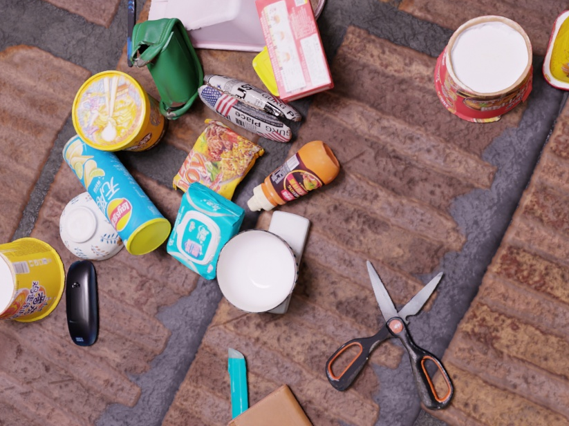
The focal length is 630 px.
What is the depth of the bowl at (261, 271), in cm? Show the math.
Opposite edges: (256, 229), (256, 313)
Real size parallel to the image plane ≈ 12.0 cm
Apparent size = 313 − 229 = 84 px
Depth = focal length × real size ÷ apparent size = 630 × 12.0 ÷ 84 = 90.0 cm
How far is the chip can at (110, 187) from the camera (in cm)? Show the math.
Opposite edges: (69, 139), (157, 248)
Real size parallel to the image plane ≈ 21.3 cm
Apparent size = √((157 − 69)² + (248 − 139)²) = 140 px
Depth = focal length × real size ÷ apparent size = 630 × 21.3 ÷ 140 = 95.8 cm
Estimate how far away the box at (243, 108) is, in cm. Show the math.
Opposite edges: (198, 88), (292, 136)
Real size parallel to the image plane ≈ 16.1 cm
Apparent size = √((292 − 198)² + (136 − 88)²) = 106 px
Depth = focal length × real size ÷ apparent size = 630 × 16.1 ÷ 106 = 95.7 cm
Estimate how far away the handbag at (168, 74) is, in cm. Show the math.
Opposite edges: (137, 23), (187, 110)
Real size parallel to the image plane ≈ 15.2 cm
Apparent size = √((187 − 137)² + (110 − 23)²) = 100 px
Depth = focal length × real size ÷ apparent size = 630 × 15.2 ÷ 100 = 95.8 cm
